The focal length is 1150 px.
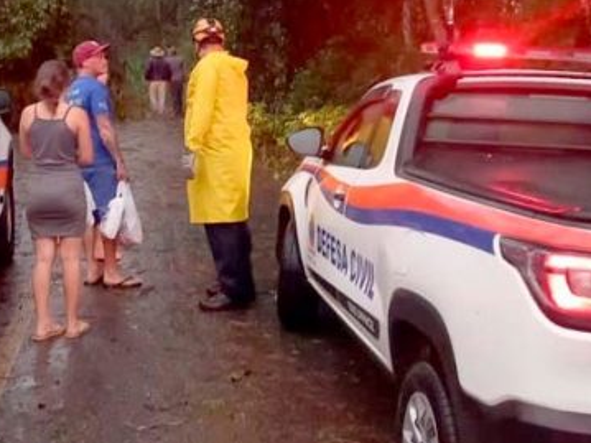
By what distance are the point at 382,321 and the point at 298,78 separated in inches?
731

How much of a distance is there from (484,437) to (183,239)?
749 centimetres

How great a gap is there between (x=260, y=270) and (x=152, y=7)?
109 ft

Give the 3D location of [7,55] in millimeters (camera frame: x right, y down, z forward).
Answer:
(-6388, -3702, 24929)

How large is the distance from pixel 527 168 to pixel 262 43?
2078 cm

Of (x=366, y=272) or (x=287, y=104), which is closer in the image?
(x=366, y=272)

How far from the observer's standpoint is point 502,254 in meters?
3.55

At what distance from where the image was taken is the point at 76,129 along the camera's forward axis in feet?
22.5

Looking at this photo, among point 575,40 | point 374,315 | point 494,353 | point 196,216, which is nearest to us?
point 494,353

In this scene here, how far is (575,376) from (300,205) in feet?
12.3

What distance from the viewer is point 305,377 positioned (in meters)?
6.46

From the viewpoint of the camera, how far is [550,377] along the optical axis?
11.0 ft

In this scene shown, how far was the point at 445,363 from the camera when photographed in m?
3.86

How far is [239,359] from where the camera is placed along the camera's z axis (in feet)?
22.2

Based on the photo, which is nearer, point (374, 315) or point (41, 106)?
point (374, 315)

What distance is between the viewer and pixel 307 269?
676 centimetres

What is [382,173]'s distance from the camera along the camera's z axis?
5178 mm

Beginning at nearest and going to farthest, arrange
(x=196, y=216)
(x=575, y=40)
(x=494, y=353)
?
(x=494, y=353) → (x=196, y=216) → (x=575, y=40)

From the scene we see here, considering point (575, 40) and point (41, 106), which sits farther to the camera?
point (575, 40)

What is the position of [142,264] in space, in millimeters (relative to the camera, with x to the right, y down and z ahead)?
(-1284, 361, 9562)

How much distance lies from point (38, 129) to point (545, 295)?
416 centimetres

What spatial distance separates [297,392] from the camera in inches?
243

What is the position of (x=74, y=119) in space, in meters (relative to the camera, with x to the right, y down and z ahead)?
(-1.34, -0.62, 6.88)
